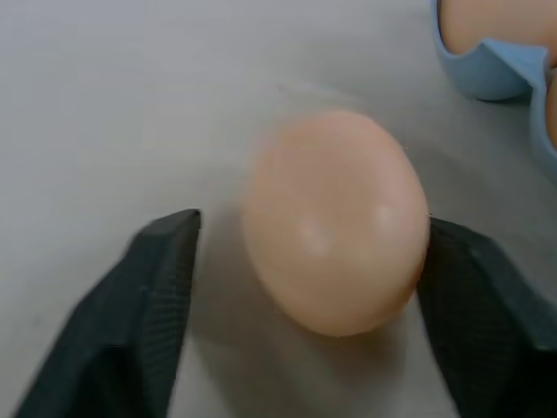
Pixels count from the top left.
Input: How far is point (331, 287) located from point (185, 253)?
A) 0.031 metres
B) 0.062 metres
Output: A)
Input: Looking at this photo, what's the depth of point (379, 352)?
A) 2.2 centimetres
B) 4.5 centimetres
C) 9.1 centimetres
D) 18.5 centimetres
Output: C)
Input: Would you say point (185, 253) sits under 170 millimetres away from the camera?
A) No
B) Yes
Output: B)
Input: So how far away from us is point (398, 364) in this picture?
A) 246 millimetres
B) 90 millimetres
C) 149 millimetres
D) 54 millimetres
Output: B)
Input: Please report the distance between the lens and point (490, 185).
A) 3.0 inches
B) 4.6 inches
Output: B)
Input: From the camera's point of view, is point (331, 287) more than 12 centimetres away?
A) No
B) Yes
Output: A)
